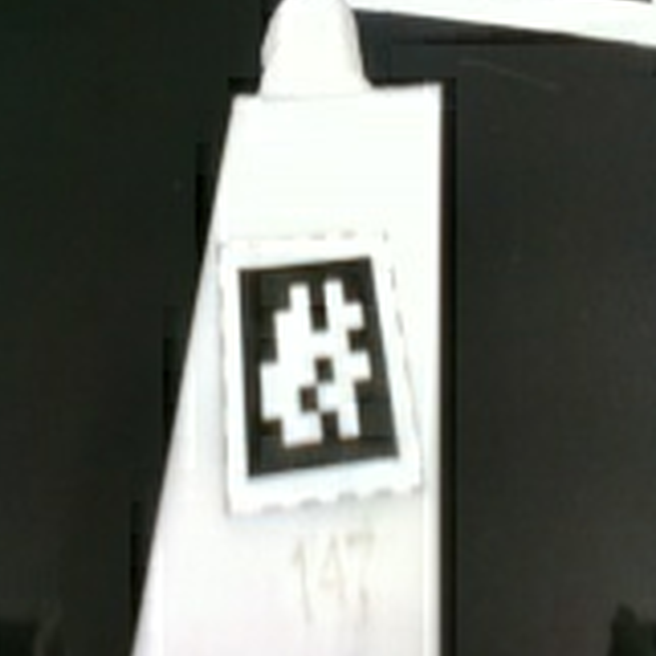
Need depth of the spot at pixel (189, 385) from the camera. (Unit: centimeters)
Roughly 8.4 cm.
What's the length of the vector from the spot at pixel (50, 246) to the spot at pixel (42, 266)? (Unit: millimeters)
Roughly 3 mm.
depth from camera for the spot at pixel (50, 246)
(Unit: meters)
Roughly 0.135 m.
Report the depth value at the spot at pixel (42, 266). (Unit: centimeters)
Roughly 13.3 cm.
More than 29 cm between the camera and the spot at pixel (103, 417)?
No.
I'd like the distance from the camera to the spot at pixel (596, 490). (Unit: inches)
Roughly 5.0 in.
